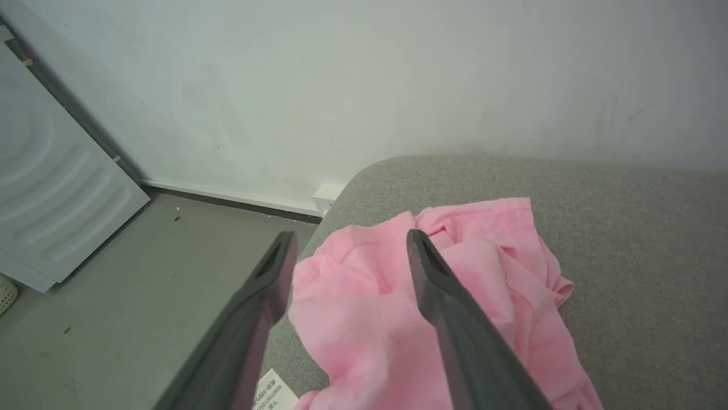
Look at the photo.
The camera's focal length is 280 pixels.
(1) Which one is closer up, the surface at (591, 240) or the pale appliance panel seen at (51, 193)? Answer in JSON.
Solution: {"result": "surface at (591, 240)"}
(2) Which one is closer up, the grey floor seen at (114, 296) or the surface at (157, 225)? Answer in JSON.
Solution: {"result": "grey floor seen at (114, 296)"}
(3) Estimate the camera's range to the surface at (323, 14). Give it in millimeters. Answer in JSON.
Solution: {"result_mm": 388}
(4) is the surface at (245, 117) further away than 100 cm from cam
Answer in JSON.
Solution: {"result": false}
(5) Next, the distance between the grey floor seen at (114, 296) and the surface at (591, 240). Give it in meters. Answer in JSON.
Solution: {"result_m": 1.207}
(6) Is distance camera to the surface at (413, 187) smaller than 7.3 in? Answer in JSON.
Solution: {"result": false}
